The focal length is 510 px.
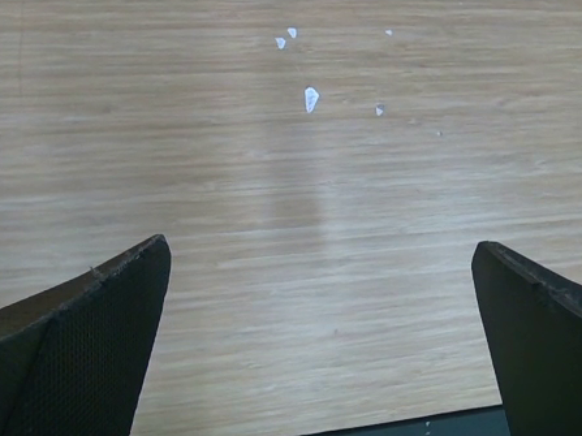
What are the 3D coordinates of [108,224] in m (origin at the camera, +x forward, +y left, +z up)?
(0.326, 0.111, -0.004)

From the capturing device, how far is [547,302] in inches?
3.84

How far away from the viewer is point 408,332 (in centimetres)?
35.0

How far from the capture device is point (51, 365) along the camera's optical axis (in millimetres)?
90

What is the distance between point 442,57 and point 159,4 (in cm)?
18.8

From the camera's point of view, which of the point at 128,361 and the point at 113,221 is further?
the point at 113,221

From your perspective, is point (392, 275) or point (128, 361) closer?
point (128, 361)

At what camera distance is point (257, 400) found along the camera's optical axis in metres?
0.34

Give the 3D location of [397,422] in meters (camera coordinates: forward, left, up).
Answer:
(0.355, -0.074, -0.141)

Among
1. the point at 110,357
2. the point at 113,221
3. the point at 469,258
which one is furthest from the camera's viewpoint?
the point at 469,258

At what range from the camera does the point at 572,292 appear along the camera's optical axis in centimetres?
9.8

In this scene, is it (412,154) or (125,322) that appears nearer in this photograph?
(125,322)

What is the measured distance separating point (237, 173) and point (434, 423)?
0.717 ft

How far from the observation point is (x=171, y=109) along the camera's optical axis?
1.064ft

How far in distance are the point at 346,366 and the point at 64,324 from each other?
0.28 m

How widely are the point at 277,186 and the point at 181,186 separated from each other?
0.198 ft

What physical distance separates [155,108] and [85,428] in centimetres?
25.0

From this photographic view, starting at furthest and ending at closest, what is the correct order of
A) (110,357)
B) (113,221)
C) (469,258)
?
(469,258), (113,221), (110,357)

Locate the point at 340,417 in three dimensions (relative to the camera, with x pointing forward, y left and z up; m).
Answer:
(0.349, -0.034, -0.134)

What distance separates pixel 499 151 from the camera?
34.7 cm

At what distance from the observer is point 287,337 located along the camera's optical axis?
342 mm

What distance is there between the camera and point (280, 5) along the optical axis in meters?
0.33

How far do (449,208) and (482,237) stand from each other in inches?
1.25
